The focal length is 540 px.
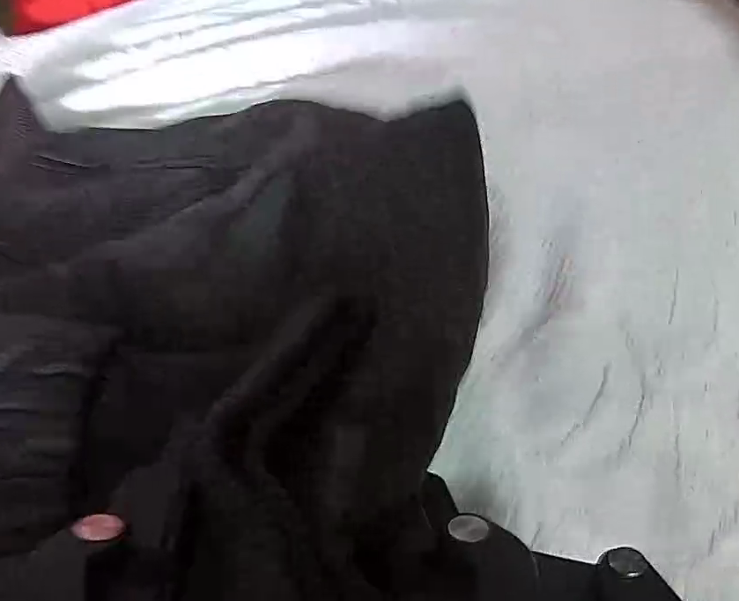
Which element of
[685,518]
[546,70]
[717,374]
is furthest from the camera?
[546,70]

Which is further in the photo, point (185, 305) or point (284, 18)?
point (284, 18)

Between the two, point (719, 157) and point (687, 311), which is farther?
point (719, 157)

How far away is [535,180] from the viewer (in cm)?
20.6

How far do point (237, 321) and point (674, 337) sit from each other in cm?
14.1

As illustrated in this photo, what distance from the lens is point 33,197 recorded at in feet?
0.692

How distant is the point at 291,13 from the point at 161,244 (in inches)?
9.41

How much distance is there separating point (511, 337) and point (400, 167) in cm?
6.3

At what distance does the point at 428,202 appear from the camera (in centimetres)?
15.0

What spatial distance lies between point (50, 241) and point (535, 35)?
0.894 feet

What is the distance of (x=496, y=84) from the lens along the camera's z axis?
9.67 inches

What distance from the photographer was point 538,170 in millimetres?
209

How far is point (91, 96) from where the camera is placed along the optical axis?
274 mm

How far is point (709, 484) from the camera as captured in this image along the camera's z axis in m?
0.134

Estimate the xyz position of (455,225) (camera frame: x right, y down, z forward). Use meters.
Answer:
(0.024, -0.020, 0.146)

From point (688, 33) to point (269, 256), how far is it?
31.1 cm

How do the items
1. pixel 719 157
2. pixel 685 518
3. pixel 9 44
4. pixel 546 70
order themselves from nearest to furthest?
pixel 685 518
pixel 719 157
pixel 546 70
pixel 9 44

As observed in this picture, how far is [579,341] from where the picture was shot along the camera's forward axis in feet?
0.543

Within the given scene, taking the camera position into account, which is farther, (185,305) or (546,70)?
(546,70)

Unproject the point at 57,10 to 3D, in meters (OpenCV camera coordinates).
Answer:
(-0.319, -0.312, 0.444)

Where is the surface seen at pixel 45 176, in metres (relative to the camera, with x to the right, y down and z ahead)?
(-0.153, -0.060, 0.220)

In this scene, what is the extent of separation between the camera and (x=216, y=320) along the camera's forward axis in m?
0.140

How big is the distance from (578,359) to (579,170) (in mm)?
86
